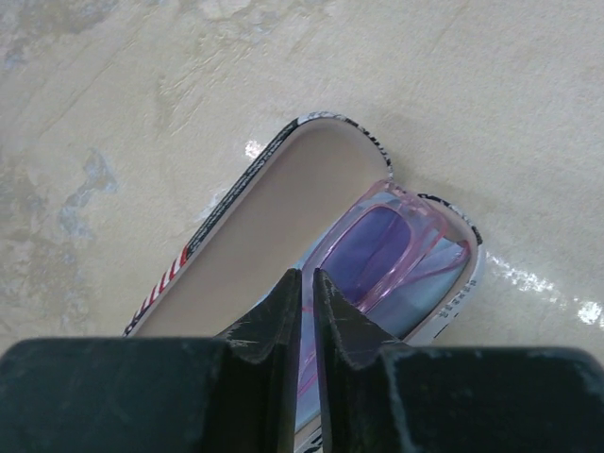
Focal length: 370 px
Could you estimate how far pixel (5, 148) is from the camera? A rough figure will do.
26 centimetres
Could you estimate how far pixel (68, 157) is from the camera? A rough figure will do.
24 centimetres
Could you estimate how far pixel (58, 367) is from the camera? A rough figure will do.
3 centimetres
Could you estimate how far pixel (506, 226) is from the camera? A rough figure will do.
17 centimetres
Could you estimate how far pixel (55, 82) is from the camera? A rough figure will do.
24 centimetres
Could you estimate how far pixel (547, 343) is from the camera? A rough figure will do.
16 centimetres
